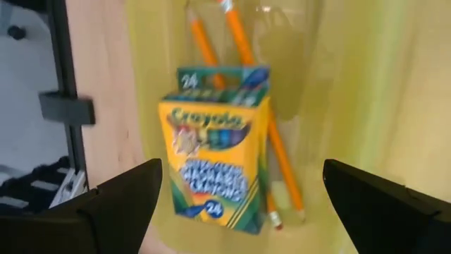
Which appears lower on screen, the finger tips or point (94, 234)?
point (94, 234)
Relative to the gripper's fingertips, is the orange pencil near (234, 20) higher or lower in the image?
higher
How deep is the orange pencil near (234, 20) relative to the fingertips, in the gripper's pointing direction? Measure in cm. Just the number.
6.8
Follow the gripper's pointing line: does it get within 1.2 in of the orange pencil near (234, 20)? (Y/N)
N
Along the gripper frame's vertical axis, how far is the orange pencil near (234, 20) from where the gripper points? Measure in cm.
up by 7.0
